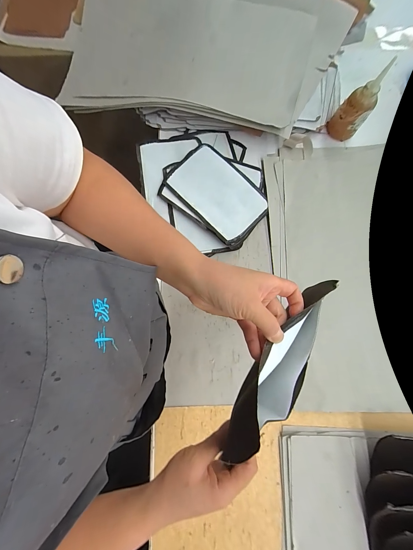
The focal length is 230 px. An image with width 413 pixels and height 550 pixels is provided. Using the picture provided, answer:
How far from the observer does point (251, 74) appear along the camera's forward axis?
0.815 meters

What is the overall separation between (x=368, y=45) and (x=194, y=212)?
605mm

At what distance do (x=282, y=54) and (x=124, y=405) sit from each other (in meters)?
0.964

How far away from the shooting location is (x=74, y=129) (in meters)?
0.214

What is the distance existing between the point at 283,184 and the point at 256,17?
44.0 centimetres

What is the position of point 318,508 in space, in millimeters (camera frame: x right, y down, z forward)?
(206, 431, 427)

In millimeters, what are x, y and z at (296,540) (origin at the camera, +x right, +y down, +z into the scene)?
(161, 478, 416)

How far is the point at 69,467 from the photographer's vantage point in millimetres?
150

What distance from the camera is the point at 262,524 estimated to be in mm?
425

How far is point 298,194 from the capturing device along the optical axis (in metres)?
0.520

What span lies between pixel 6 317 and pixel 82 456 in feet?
0.383

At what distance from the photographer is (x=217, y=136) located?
547 millimetres

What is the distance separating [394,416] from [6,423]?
60.3 centimetres

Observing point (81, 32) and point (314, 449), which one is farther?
point (81, 32)

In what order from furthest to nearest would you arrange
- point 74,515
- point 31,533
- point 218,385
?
1. point 218,385
2. point 74,515
3. point 31,533

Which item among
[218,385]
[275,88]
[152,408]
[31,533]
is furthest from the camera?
[275,88]

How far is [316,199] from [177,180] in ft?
1.029

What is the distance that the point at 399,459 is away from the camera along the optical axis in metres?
0.394

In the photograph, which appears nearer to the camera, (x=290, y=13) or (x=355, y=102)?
(x=355, y=102)

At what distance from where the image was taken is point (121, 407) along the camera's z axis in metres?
0.216

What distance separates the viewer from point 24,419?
11.6 cm

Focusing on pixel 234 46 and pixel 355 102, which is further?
pixel 234 46

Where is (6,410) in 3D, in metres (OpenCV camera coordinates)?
(-0.092, 0.063, 0.107)
